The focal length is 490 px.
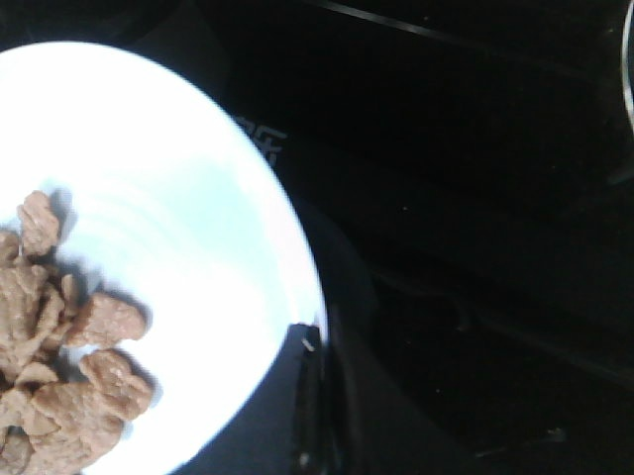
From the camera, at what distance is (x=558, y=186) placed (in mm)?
175

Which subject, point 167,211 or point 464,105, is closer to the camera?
point 167,211

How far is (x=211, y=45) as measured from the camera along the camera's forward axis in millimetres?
217

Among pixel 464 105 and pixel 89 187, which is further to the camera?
pixel 464 105

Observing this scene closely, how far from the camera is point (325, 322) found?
10.8 centimetres

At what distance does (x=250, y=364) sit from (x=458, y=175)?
105mm

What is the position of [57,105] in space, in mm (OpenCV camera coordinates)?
(-70, -33, 134)

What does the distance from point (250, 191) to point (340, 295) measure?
75 millimetres

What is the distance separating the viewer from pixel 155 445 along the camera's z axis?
0.449 feet

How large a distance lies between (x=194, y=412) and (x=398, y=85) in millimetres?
139

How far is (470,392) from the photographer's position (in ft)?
0.555

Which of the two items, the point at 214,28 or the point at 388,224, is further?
the point at 214,28

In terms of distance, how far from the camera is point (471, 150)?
0.603 feet

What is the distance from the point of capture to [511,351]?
0.169 meters

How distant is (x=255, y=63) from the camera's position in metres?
0.209

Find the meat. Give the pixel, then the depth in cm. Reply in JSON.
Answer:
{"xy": [111, 381], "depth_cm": 13.8}

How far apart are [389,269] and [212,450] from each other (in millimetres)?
123

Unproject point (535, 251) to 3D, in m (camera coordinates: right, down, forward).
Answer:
(0.078, 0.009, 0.173)
